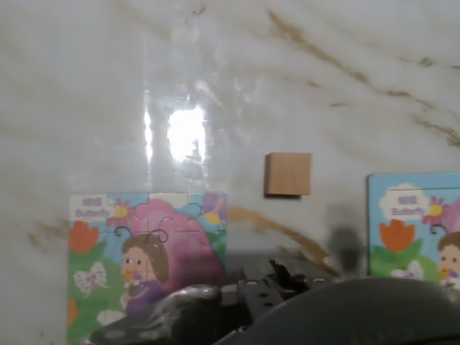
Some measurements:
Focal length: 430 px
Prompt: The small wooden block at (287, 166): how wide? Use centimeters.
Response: 3.1 cm

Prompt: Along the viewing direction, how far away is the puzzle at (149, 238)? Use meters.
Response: 0.333 m

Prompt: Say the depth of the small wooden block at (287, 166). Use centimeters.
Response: 30.7 cm

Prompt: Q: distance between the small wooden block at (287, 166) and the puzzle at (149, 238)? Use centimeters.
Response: 11.8 cm

